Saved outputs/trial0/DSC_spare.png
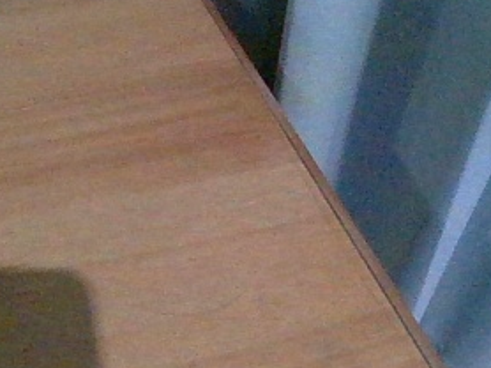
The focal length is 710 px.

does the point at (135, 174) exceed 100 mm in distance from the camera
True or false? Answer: True.
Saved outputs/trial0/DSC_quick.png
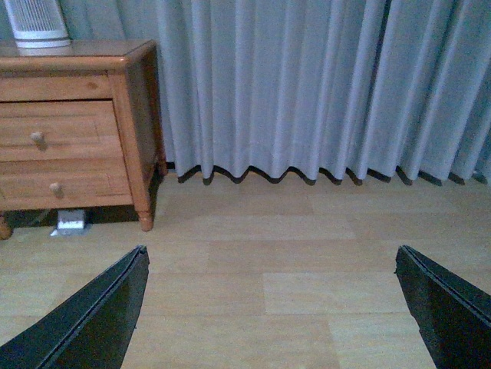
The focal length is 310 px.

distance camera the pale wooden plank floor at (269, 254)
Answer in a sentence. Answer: Relative to the camera, the pale wooden plank floor at (269, 254) sits at a depth of 860 mm.
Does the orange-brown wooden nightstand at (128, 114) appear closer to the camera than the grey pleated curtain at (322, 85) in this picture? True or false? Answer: True.
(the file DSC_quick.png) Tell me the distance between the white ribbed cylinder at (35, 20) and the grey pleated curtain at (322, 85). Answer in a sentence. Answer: The direct distance between the white ribbed cylinder at (35, 20) and the grey pleated curtain at (322, 85) works out to 784 mm.
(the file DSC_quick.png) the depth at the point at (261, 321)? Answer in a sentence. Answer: Relative to the camera, the point at (261, 321) sits at a depth of 678 mm.
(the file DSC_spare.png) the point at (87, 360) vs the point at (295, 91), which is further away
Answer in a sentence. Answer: Between the point at (295, 91) and the point at (87, 360), the one that lies farther from the camera is the point at (295, 91).
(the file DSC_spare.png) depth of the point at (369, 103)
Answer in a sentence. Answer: Along the camera's viewing axis, the point at (369, 103) is 462 mm out.
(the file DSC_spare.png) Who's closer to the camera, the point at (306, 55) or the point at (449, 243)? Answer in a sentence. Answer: Measured from the camera, the closer of the point at (306, 55) and the point at (449, 243) is the point at (306, 55).
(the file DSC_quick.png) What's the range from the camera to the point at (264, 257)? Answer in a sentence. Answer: Along the camera's viewing axis, the point at (264, 257) is 848 mm out.
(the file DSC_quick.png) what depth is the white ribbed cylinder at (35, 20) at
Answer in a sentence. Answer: Relative to the camera, the white ribbed cylinder at (35, 20) sits at a depth of 769 mm.
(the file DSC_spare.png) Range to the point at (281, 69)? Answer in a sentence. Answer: From the lens, the point at (281, 69) is about 362 mm away.
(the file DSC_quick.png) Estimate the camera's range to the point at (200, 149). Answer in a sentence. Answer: From where the picture was taken, the point at (200, 149) is about 1094 mm away.
